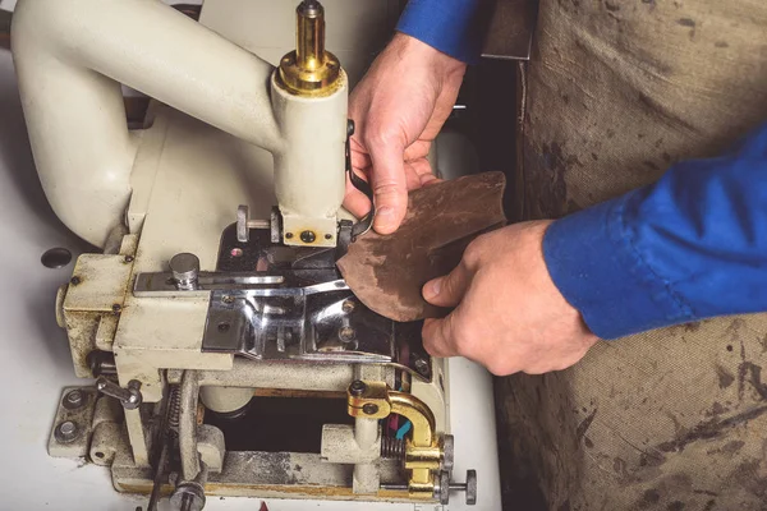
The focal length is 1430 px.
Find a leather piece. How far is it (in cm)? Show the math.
Location: (423, 245)
Edge pixels: (361, 300), (503, 174)
Apparent span = sqrt((503 - 361)^2 + (300 - 174)^2) = 190 px
Real span ≈ 14.9 cm
Distance = focal length * real span / apparent span = 1430 * 14.9 / 190 = 112.1 cm
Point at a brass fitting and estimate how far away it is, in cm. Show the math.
Location: (421, 436)
Edge pixels: (362, 381), (437, 477)
Apparent span = sqrt((437 - 362)^2 + (477 - 381)^2) = 122 px
Real span ≈ 9.6 cm
Distance = focal length * real span / apparent span = 1430 * 9.6 / 122 = 112.5 cm
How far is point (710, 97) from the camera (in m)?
1.00
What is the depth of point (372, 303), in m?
1.09
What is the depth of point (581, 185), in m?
1.12
